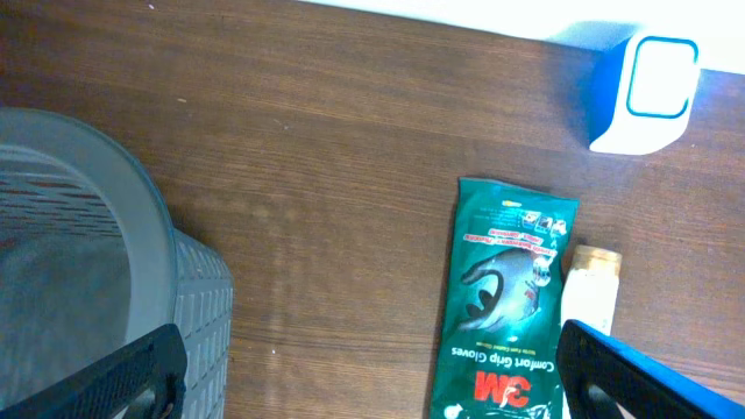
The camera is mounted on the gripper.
- what correction lines the end effector up with the packet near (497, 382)? horizontal and vertical
I need it in inches. Roughly is fine. Return JSON. Use signs: + is right and up.
- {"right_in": 5, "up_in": -11}
- How far in front of the end effector tip, along its axis, is the packet in inches? Roughly is fine. Return JSON.
- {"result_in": 8}
